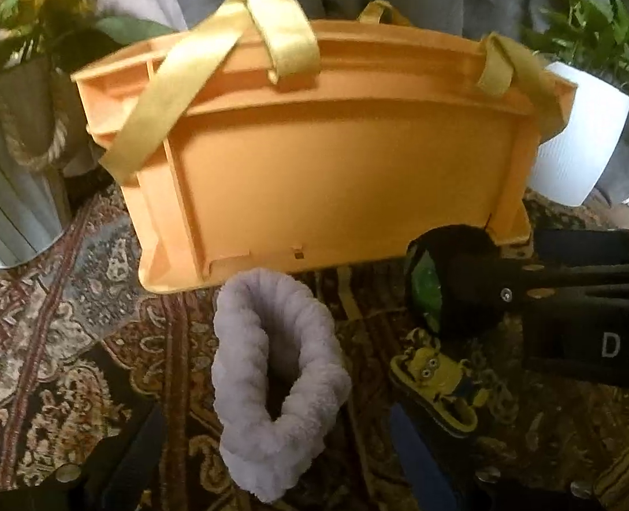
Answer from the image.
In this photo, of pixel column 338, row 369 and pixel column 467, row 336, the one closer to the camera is pixel column 338, row 369.
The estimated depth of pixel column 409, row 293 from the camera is 17.9 centimetres.
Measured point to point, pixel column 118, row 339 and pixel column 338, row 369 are 13.7 centimetres apart.
